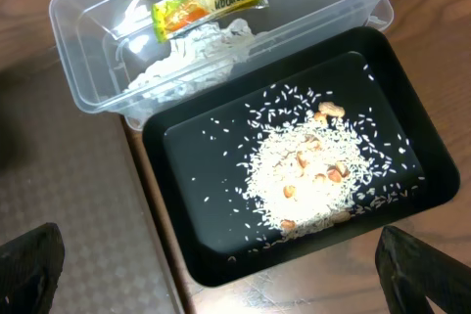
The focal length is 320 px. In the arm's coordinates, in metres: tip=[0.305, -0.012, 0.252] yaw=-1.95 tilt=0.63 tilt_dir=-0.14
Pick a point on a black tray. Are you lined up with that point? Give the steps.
Black tray: at (326, 68)
Where the gripper would land if lowered straight down: (256, 210)
Gap right in the image ≈ 0.081 m
Gap up in the image ≈ 0.157 m
Image right, in the arm's axes = (cos(yaw), sin(yaw)) = (cos(-1.95), sin(-1.95)) = (-0.370, -0.929)
Image up, in the arm's axes = (-sin(yaw), cos(yaw)) = (0.929, -0.370)
Move = gap right * image right + gap up * image up = 0.081 * (-0.370, -0.929) + 0.157 * (0.929, -0.370) = (0.116, -0.133) m
Goal = tip + move = (0.305, -0.012) + (0.116, -0.133) = (0.421, -0.145) m
Distance to move = sqrt(0.116^2 + (-0.133)^2) = 0.176 m
Lined up (within 0.02 m)? 0.176 >= 0.02, so no
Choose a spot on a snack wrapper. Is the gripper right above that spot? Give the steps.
Snack wrapper: at (186, 10)
Where the gripper would land if lowered straight down: (256, 210)
Gap right in the image ≈ -0.075 m
Gap up in the image ≈ 0.224 m
Image right, in the arm's axes = (cos(yaw), sin(yaw)) = (cos(-1.95), sin(-1.95)) = (-0.370, -0.929)
Image up, in the arm's axes = (-sin(yaw), cos(yaw)) = (0.929, -0.370)
Move = gap right * image right + gap up * image up = -0.075 * (-0.370, -0.929) + 0.224 * (0.929, -0.370) = (0.236, -0.013) m
Goal = tip + move = (0.305, -0.012) + (0.236, -0.013) = (0.541, -0.025) m
Distance to move = sqrt(0.236^2 + (-0.013)^2) = 0.236 m
Lined up (within 0.02 m)? 0.236 >= 0.02, so no
